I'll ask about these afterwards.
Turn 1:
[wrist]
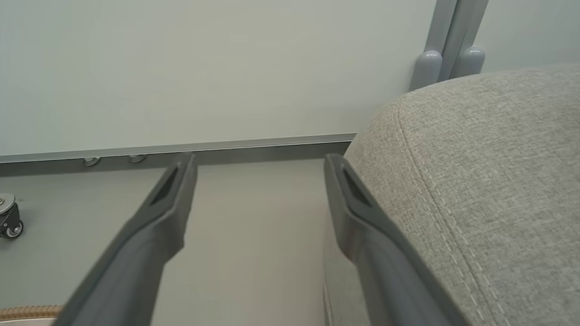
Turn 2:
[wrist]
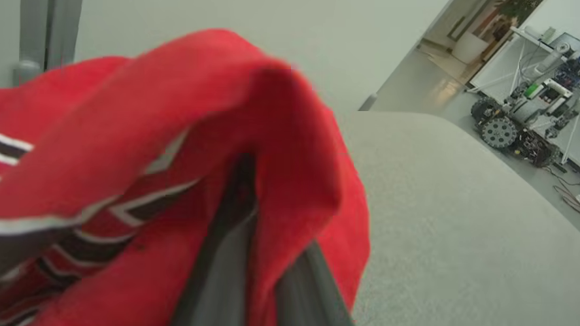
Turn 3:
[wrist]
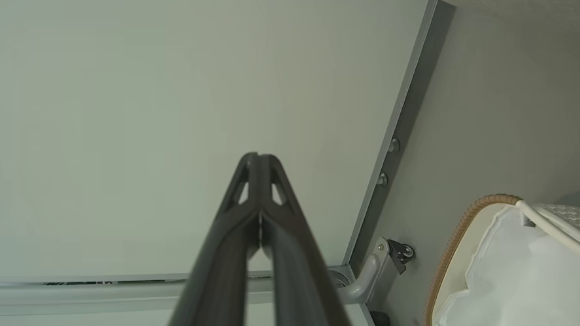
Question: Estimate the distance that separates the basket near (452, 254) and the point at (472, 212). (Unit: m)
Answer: It's about 0.075 metres.

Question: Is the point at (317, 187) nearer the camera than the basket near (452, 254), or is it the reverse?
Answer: The basket near (452, 254) is in front.

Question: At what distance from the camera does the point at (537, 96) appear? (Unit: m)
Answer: Depth: 0.508 metres.

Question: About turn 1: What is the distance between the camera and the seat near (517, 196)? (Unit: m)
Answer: The seat near (517, 196) sits about 0.172 metres away.

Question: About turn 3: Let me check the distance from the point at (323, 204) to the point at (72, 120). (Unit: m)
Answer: roughly 0.604 metres

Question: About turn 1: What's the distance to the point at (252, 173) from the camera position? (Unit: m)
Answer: 0.642 metres, roughly.

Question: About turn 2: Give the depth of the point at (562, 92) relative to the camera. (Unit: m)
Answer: 2.178 metres, roughly.

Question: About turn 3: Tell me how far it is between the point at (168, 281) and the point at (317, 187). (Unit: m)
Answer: That's roughly 0.474 metres.

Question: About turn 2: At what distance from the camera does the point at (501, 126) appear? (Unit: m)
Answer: The camera is 2.242 metres from the point at (501, 126).

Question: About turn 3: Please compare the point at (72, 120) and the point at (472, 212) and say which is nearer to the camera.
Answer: The point at (472, 212) is nearer.

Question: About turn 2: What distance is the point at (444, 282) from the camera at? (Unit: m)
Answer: Somewhere near 0.325 metres.

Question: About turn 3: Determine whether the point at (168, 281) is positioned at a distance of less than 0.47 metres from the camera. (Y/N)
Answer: N.

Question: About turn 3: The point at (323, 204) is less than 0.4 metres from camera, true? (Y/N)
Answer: N.

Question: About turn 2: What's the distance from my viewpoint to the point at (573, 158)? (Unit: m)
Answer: Roughly 2.967 metres.

